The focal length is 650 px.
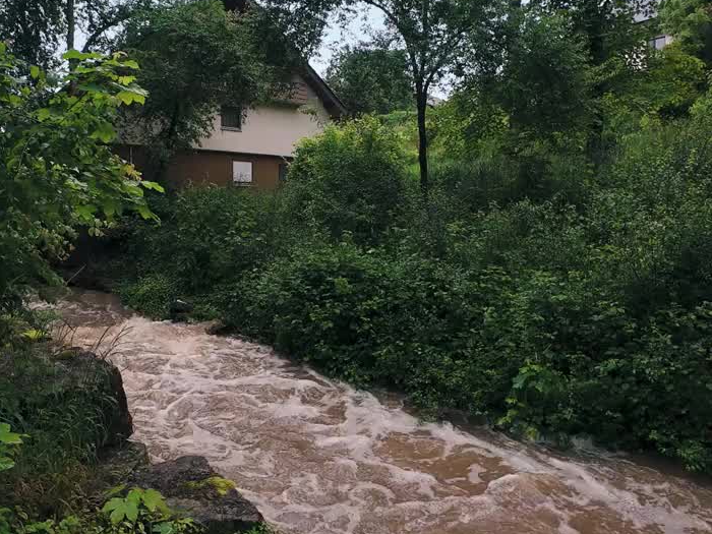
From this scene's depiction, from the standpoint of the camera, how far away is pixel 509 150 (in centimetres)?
1433

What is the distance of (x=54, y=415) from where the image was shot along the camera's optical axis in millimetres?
4353

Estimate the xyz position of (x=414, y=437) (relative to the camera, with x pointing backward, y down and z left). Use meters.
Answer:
(-7.28, 1.90, -0.63)

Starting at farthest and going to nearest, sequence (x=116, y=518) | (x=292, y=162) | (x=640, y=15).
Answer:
(x=292, y=162) → (x=640, y=15) → (x=116, y=518)

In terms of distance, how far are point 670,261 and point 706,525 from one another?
10.3 ft

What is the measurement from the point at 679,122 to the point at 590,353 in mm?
7327

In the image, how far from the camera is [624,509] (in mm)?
5926

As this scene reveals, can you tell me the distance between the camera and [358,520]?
5364 mm

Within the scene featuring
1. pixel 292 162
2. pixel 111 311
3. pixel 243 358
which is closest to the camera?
pixel 243 358

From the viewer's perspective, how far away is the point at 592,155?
13649 mm

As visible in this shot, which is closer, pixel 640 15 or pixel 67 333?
pixel 67 333

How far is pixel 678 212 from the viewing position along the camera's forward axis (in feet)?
28.2

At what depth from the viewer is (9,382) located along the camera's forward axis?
13.0 ft

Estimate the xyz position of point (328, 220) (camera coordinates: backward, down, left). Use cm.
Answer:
(-1414, -102, 64)

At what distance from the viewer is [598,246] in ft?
30.3

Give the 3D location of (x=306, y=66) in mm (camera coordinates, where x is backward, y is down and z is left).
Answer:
(-16688, -5171, 1313)

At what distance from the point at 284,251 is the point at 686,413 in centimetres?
797

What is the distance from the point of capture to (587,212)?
35.8 feet

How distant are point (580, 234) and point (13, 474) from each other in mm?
8101

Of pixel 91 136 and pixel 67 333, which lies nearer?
pixel 91 136

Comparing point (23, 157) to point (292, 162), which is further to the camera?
point (292, 162)

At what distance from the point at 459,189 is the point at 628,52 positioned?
578 centimetres

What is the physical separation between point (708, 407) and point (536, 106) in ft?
28.2
